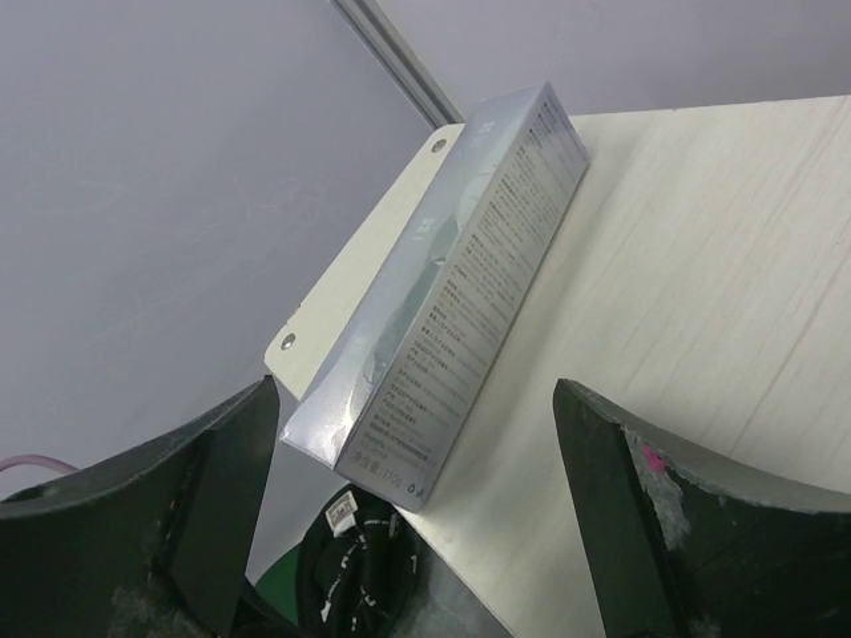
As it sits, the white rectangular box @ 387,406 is 0.047 meters tall.
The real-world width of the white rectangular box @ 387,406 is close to 0.053 meters.
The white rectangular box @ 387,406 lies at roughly 0.169 meters from the camera.
